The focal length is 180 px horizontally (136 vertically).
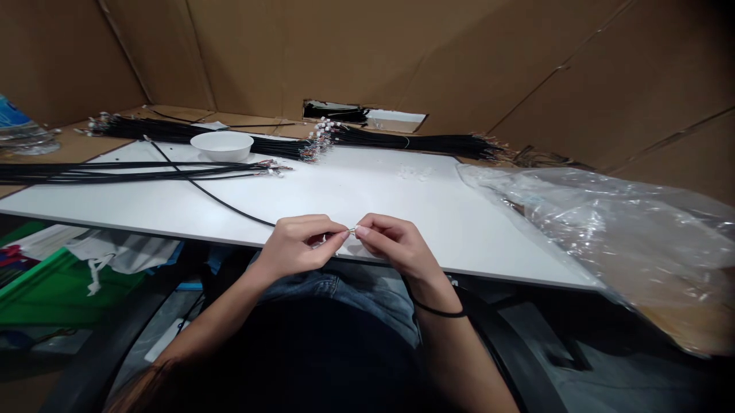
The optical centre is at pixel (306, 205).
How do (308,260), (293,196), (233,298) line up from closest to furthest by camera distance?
(308,260)
(233,298)
(293,196)

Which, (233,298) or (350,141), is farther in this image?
(350,141)

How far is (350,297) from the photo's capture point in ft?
1.040

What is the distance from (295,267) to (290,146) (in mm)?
353

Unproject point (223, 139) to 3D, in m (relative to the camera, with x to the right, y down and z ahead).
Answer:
(-0.162, -0.173, 0.356)

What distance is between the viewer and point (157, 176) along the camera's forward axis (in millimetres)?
308

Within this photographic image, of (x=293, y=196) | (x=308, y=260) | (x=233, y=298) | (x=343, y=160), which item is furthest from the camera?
(x=343, y=160)

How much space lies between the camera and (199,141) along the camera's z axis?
0.343 meters

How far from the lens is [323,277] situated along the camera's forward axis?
12.96 inches

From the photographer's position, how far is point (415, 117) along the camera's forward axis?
0.959 meters

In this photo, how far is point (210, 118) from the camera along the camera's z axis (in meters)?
0.554

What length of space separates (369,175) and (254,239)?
301mm

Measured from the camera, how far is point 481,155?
52.0 cm

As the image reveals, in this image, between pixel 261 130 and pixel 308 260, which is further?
pixel 261 130

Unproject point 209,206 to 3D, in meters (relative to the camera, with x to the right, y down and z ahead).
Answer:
(-0.145, 0.002, 0.273)

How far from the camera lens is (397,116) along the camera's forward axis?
3.003 feet

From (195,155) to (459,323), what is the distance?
545 mm

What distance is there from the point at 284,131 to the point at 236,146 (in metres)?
0.247

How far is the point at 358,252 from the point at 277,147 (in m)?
0.335

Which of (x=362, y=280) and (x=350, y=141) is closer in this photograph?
(x=362, y=280)

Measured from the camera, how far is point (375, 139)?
50.2 centimetres

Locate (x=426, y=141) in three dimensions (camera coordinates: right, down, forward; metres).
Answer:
(0.342, -0.242, 0.518)

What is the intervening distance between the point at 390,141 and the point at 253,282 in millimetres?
552
